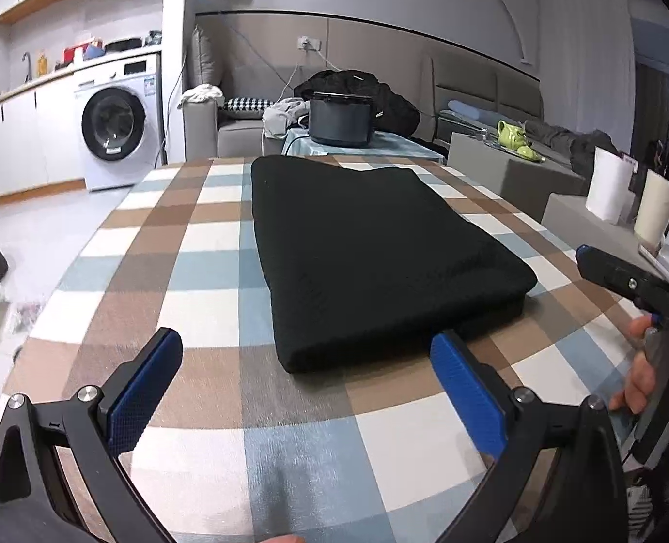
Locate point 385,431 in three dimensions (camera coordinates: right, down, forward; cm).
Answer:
(3.5, 10.4, 17.3)

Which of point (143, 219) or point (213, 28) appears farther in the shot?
point (213, 28)

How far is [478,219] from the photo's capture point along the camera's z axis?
1.565 feet

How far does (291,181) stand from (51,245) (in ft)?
5.304

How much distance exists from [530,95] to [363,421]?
13.695ft

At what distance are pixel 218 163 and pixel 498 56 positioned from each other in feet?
12.064

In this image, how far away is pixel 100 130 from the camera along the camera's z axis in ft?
4.593

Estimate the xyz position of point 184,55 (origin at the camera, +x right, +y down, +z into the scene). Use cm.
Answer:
(-99.7, -147.4, 145.3)

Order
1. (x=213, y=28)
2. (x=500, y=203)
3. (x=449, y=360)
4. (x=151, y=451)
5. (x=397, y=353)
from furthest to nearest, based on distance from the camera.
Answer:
1. (x=213, y=28)
2. (x=500, y=203)
3. (x=397, y=353)
4. (x=151, y=451)
5. (x=449, y=360)

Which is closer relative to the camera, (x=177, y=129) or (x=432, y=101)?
(x=177, y=129)

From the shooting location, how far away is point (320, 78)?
2.005 metres

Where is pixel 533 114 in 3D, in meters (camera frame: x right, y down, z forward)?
(2.626, -1.893, 2.796)

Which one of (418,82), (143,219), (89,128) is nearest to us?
(143,219)

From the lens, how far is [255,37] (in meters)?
1.896

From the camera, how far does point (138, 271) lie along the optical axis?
269 millimetres

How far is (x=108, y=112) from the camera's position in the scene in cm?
135.8

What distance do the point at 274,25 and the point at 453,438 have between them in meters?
2.867

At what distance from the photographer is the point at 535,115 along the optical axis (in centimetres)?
280.7

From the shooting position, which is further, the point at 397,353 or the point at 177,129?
the point at 177,129

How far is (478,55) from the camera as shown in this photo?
235.2cm

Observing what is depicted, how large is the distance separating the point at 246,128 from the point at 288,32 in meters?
1.243

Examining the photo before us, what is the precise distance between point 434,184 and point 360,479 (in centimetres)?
61.3

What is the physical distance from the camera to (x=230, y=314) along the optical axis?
0.243 meters
